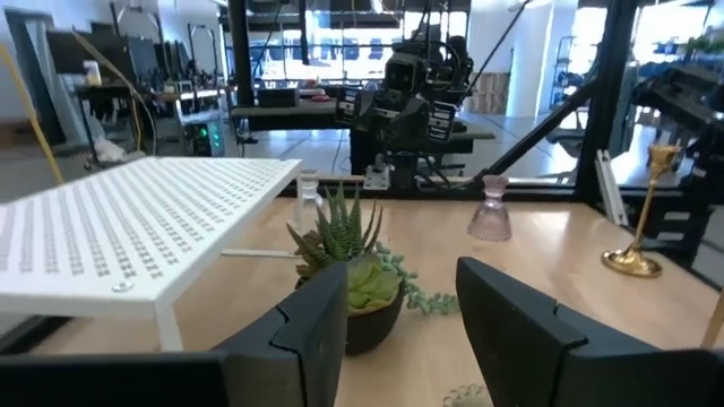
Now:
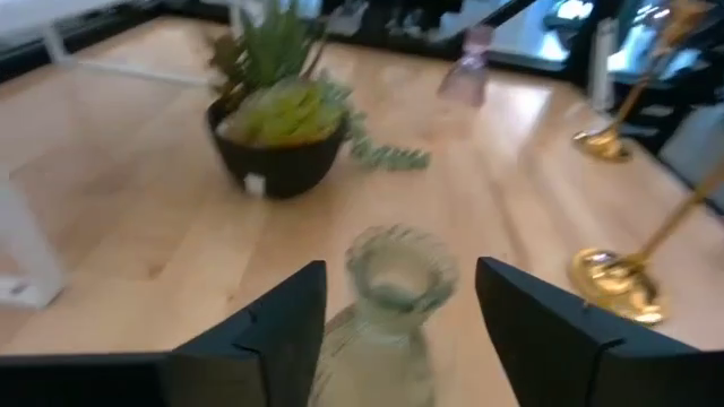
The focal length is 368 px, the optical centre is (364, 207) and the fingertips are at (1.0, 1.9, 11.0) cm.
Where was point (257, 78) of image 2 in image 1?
[332, 260]
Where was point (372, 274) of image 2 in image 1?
out of view
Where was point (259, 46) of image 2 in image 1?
[332, 236]
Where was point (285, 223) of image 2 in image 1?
[364, 378]
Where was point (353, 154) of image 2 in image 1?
[409, 305]
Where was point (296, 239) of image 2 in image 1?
[376, 393]
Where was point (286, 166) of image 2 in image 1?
[361, 328]
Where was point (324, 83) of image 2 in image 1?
[382, 253]
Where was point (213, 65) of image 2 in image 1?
[298, 253]
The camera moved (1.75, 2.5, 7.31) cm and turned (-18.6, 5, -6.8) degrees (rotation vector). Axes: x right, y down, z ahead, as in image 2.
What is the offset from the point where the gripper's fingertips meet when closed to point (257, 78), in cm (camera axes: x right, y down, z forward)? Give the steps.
Match in image 1: (332, 260)
Lens distortion: small
Without the rotation = (332, 260) rotated by (18.6, -5, 6.8) degrees = (300, 133)
Shift in y = 133 - 78 = 55 px
Pixels from centre = 133 - 207 = -74 px
Depth = (focal length * move down - pixels from centre * move ahead) / shift = (368 * 2.5 - (-74) * 7.31) / 55 = (920 - (-540.94)) / 55 = 1460.94 / 55 = 26.6 cm
Right of the camera = (x - centre x) * depth / focal length = (257 - 364) * 26.6 / 368 = -7.7 cm
Down from the camera = (y - centre y) * depth / focal length = (78 - 207) * 26.6 / 368 = -9.3 cm
Offset = (right, down, depth) - fingertips = (-7.7, -9.3, 26.6) - (1.0, 1.9, 11.0) = (-8.7, -11.2, 15.6) cm
Would closing now pinch that exact spot? no
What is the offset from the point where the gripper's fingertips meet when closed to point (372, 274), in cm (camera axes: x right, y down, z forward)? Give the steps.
Match in image 1: out of view, so can't triangulate
Depth ≈ 14.2 cm
Right of the camera = (x - centre x) * depth / focal length = (372 - 364) * 14.2 / 368 = 0.3 cm
Down from the camera = (y - centre y) * depth / focal length = (274 - 207) * 14.2 / 368 = 2.6 cm
Offset = (right, down, depth) - fingertips = (0.3, 2.6, 14.2) - (1.0, 1.9, 11.0) = (-0.7, 0.7, 3.2) cm
Would closing now pinch that exact spot? no
